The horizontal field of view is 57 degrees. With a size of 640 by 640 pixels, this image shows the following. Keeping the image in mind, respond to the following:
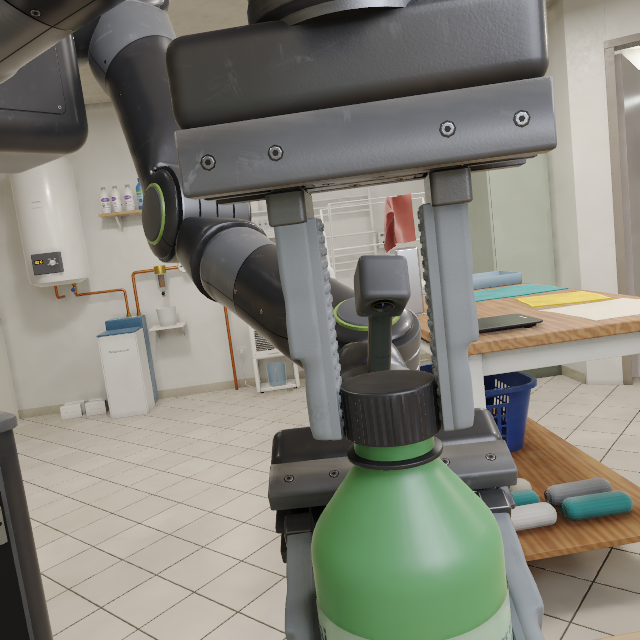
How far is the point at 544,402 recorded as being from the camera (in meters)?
3.542

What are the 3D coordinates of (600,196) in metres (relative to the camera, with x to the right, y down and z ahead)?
(1.697, -0.747, 3.581)

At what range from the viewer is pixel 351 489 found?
20.3 centimetres

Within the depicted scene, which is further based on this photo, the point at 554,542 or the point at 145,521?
the point at 145,521

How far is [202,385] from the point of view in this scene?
4887 mm

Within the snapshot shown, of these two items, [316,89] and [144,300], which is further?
[144,300]

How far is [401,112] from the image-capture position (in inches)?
6.72

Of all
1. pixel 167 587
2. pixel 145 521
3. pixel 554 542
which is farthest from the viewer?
pixel 145 521

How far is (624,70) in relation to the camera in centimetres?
359.5

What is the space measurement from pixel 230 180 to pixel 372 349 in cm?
15.0

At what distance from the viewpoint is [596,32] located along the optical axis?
11.309ft

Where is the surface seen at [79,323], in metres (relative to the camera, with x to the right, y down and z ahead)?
(-1.927, 0.028, 4.743)

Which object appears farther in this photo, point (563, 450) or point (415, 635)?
point (563, 450)

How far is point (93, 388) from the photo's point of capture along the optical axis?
4813mm

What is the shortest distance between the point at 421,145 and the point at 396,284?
0.112 meters

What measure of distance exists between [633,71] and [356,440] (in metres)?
4.491

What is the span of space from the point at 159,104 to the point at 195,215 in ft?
0.517

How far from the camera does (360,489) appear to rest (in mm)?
199

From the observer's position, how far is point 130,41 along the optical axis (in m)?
0.664

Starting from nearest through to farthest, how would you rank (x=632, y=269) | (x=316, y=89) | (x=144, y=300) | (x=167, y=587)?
1. (x=316, y=89)
2. (x=167, y=587)
3. (x=632, y=269)
4. (x=144, y=300)

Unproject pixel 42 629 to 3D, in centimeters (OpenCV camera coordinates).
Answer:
(-38.7, 43.1, 82.5)

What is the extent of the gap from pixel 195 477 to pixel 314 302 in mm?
3008

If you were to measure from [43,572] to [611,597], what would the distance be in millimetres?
1965
